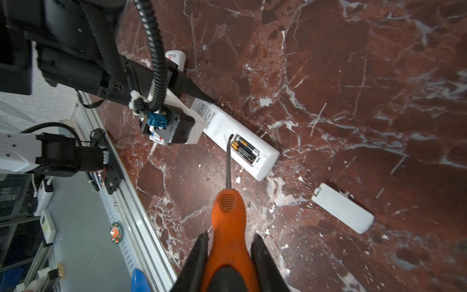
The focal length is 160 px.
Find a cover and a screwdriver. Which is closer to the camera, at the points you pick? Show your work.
Cover: pixel (342, 211), depth ≈ 19.3 cm
Screwdriver: pixel (227, 209), depth ≈ 9.0 cm
Depths: 9.0 < 19.3
Closer to the camera: screwdriver
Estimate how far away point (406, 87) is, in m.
0.18
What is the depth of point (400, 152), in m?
0.18
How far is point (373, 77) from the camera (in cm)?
19.3
